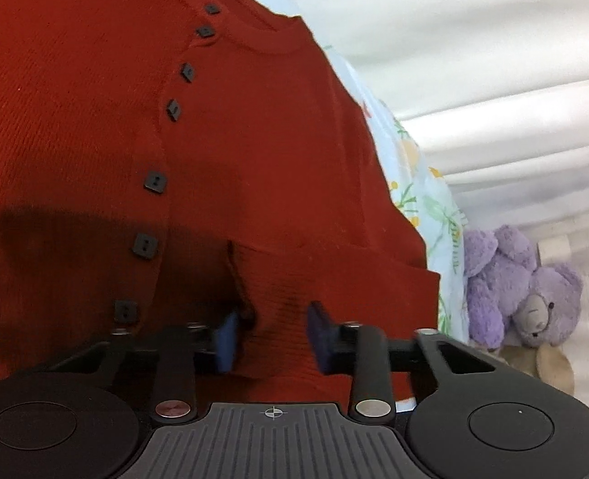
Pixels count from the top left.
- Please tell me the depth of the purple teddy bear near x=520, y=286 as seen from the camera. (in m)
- about 0.601 metres
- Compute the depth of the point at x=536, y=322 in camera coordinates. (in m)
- about 0.554 metres
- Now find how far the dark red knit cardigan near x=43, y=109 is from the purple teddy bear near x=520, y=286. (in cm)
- about 78.0 centimetres
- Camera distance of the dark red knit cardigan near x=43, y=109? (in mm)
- about 92 millimetres
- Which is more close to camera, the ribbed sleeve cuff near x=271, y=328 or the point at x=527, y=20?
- the ribbed sleeve cuff near x=271, y=328
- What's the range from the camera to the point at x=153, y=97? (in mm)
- about 135 millimetres
